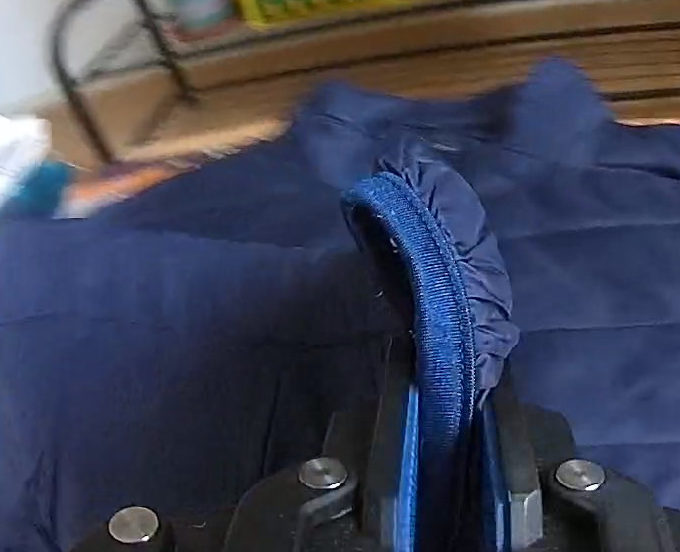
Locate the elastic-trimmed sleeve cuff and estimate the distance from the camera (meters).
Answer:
[434,281], 0.098 meters

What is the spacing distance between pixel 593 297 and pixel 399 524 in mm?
221

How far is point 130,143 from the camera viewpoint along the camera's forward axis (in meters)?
1.324

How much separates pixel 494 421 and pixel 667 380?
0.176m

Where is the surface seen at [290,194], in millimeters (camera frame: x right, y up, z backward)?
(-32, 52, -390)

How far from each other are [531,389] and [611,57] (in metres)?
0.925

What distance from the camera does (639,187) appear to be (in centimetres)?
29.6

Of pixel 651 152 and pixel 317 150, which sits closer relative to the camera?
pixel 651 152

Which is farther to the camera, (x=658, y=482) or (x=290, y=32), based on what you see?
(x=290, y=32)

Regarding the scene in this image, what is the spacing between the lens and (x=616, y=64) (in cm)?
93.3

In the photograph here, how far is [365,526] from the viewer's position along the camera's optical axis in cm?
7.1

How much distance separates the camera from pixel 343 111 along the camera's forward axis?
409mm

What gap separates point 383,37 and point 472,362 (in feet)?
4.143

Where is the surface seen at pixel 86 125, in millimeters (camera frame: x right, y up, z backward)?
(-493, 268, -1070)

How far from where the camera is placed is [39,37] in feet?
5.270

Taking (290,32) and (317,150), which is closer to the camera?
(317,150)

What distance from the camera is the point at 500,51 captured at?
1067 millimetres

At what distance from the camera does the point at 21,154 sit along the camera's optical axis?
1.558 ft
